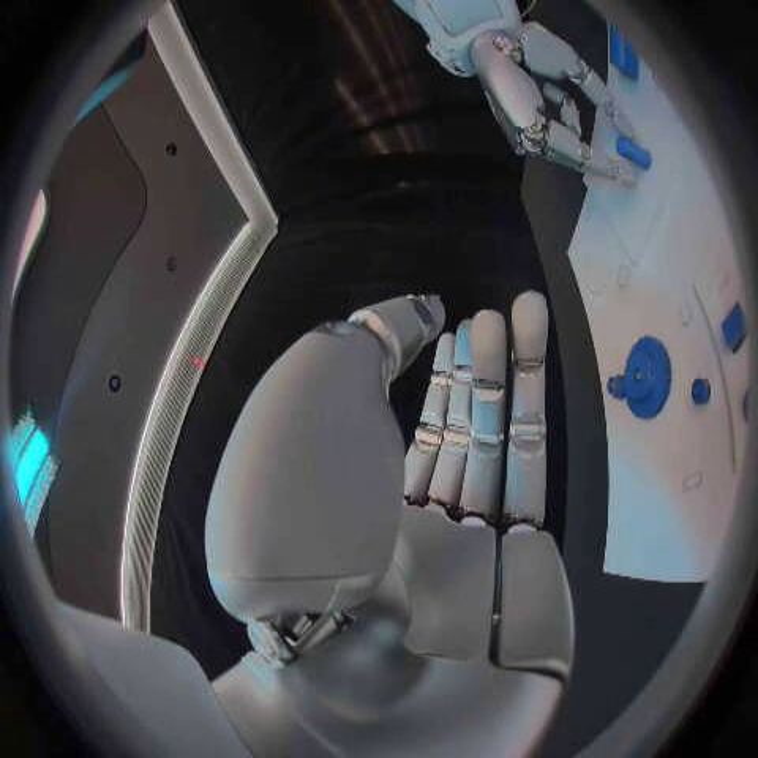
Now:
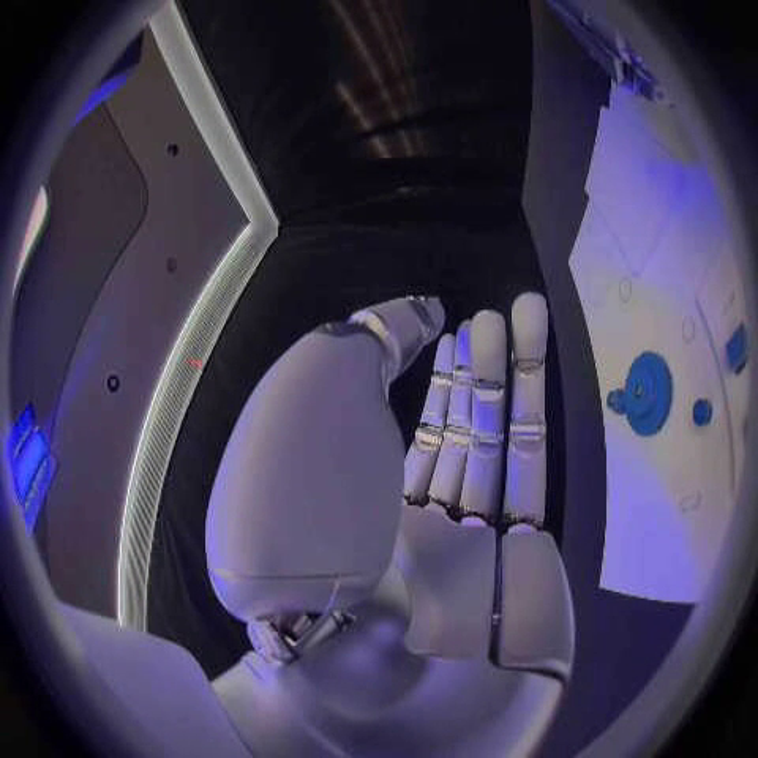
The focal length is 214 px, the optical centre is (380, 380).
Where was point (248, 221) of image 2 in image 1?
[248, 220]
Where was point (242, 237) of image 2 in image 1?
[241, 236]
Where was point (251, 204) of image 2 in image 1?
[251, 203]
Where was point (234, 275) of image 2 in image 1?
[233, 274]
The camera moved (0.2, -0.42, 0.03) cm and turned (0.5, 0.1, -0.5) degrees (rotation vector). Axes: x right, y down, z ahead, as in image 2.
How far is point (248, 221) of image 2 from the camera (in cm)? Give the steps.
Match in image 1: (248, 220)
Lens distortion: too large to triangulate
Depth ≈ 148.1 cm
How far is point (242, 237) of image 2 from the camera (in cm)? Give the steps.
Match in image 1: (241, 236)
Lens distortion: too large to triangulate
Depth ≈ 146.8 cm
